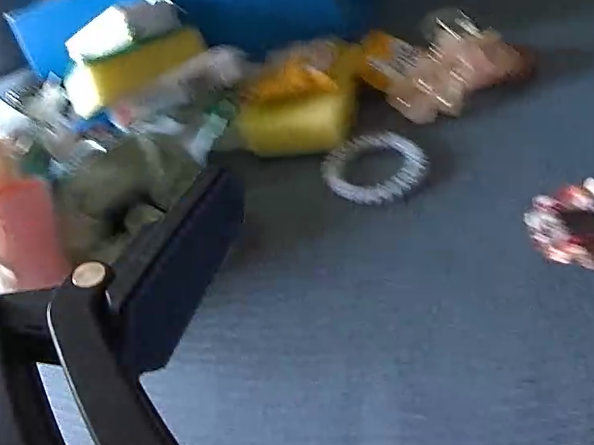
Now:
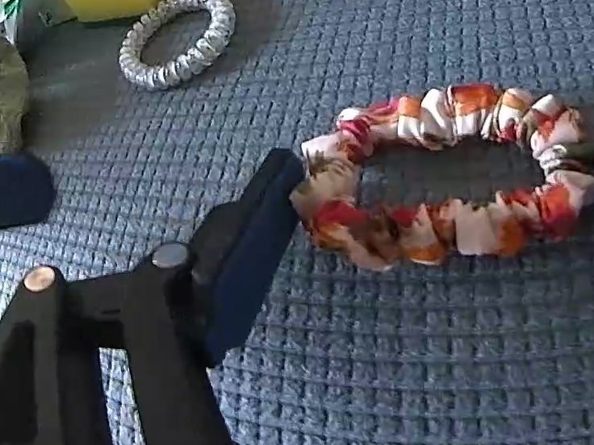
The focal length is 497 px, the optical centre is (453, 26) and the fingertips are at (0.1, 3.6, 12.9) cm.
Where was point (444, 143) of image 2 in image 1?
out of view
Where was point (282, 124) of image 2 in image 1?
[498, 214]
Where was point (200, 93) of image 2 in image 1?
[420, 204]
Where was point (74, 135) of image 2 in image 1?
[304, 240]
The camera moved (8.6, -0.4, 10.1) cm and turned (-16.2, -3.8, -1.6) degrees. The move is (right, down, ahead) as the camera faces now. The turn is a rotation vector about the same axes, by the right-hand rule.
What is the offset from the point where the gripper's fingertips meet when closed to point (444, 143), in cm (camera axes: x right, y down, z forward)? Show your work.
Match in image 1: out of view, so can't triangulate
Estimated depth ≈ 12.6 cm
Right of the camera = (x - centre x) · depth / focal length = (444 - 453) · 12.6 / 497 = -0.2 cm
Down from the camera = (y - centre y) · depth / focal length = (143 - 26) · 12.6 / 497 = 3.0 cm
From the fingertips = (right, down, depth) - fingertips = (-0.2, 3.0, 12.6) - (0.1, 3.6, 12.9) = (-0.3, -0.6, -0.3) cm
Between the fingers? yes
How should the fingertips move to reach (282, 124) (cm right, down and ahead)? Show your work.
Match in image 1: (498, 214)
Lens distortion: small
With the camera's turn undone = (498, 214) rotated by (16.2, 3.8, 1.6) degrees = (525, 68)
Disparity in x = 525 - 282 = 243 px
Pixels from centre = 525 - 453 = 72 px
Depth = (focal length · move right - pixels from centre · move ahead) / disparity = (497 · 8.6 - 72 · 10.1) / 243 = (4274.2 - 727.2) / 243 = 3547 / 243 = 14.6 cm
Right of the camera ≈ -5.3 cm
Down from the camera ≈ 3.0 cm
From the fingertips = (right, down, depth) - fingertips = (-5.3, 3.0, 14.6) - (0.1, 3.6, 12.9) = (-5.4, -0.6, 1.7) cm
Between the fingers? no
